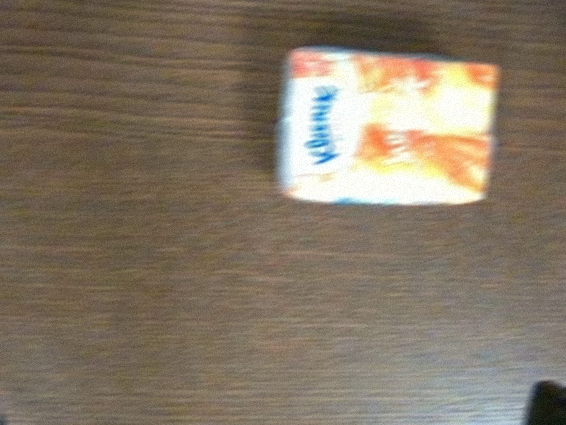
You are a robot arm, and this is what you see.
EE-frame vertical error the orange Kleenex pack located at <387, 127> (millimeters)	22 up
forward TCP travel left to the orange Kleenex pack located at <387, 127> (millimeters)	114
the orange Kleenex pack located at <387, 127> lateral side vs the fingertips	right
